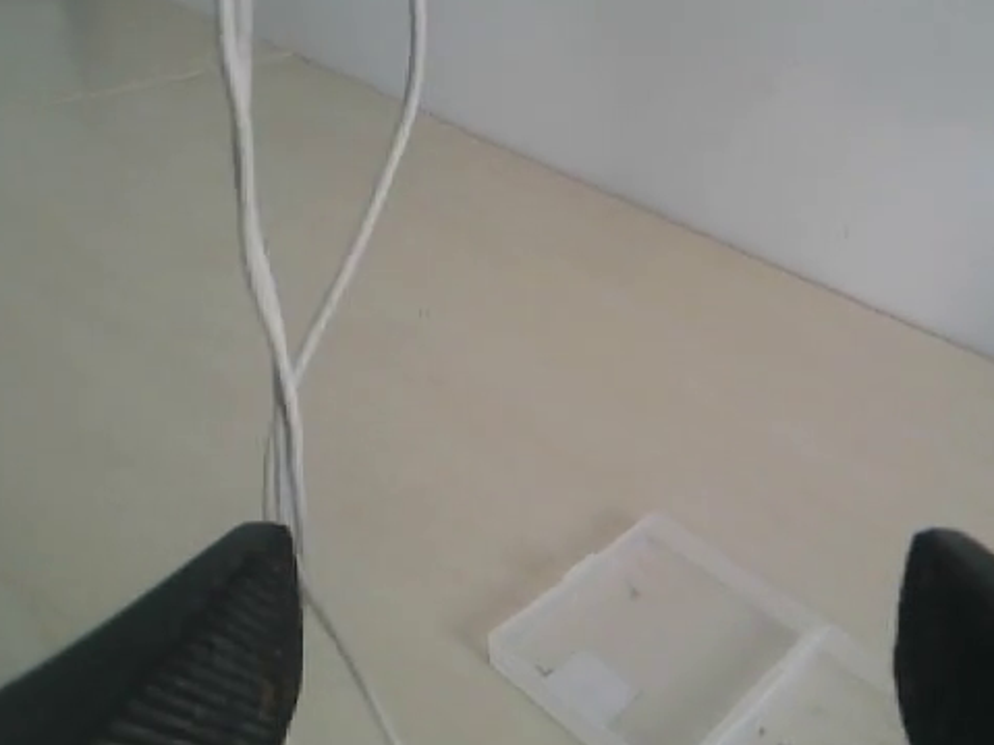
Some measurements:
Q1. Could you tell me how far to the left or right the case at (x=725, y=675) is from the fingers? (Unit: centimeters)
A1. That's 5.5 centimeters to the right.

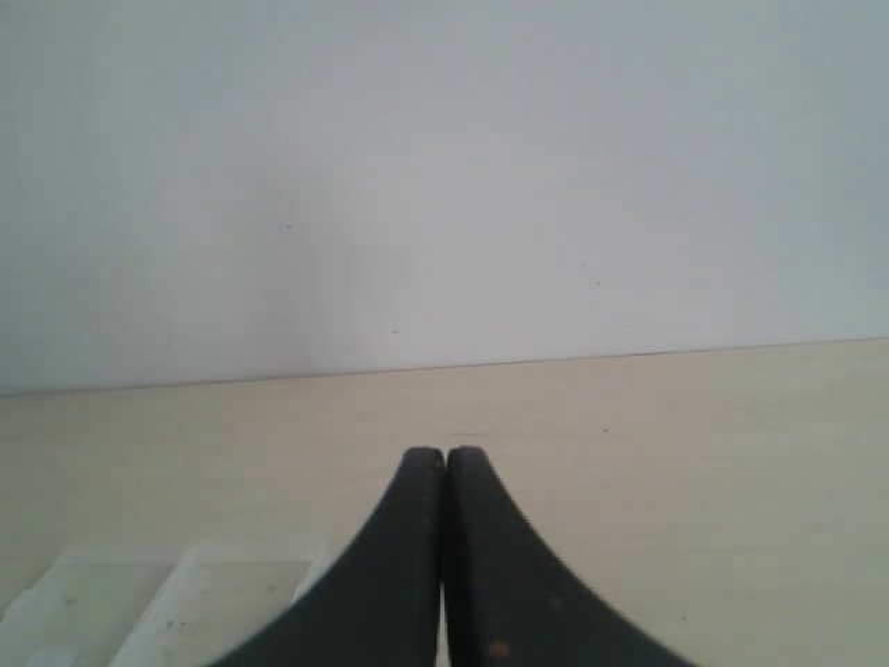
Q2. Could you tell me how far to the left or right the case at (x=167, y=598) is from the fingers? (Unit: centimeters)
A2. That's 16.9 centimeters to the left.

